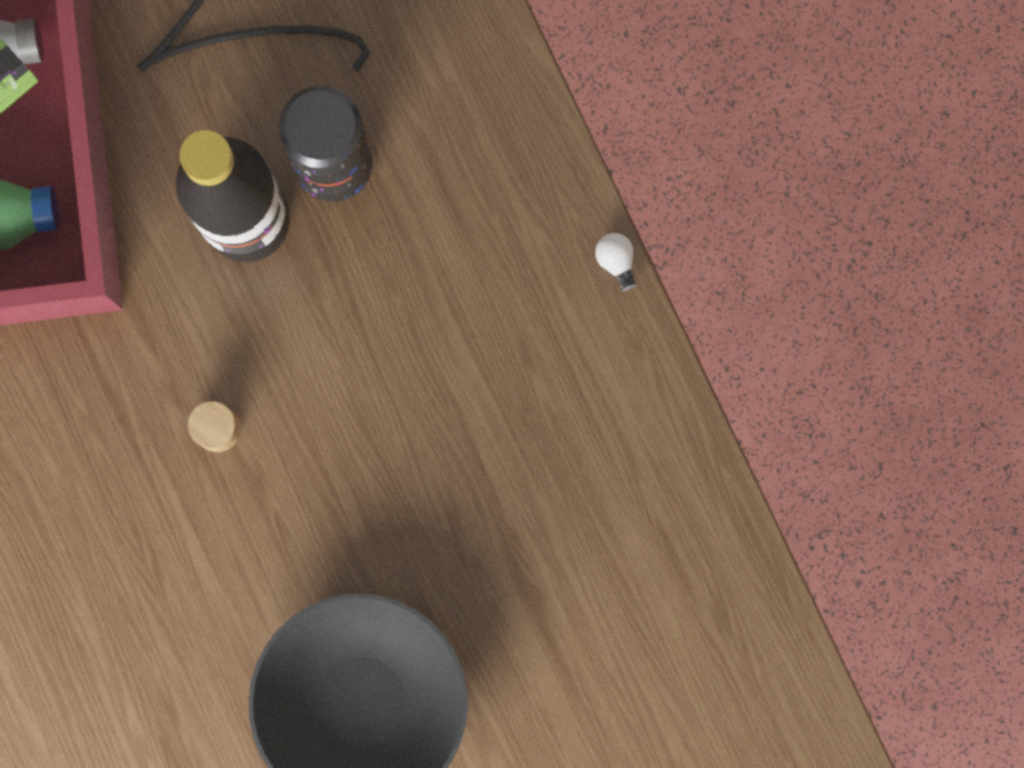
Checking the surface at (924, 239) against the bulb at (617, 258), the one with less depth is the bulb at (617, 258).
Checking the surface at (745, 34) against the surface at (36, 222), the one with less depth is the surface at (36, 222).
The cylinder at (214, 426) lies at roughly 5.3 feet from the camera.
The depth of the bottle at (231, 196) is 4.8 feet.
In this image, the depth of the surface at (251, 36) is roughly 5.4 feet.
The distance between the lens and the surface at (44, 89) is 5.4 feet.
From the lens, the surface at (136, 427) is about 5.4 feet away.
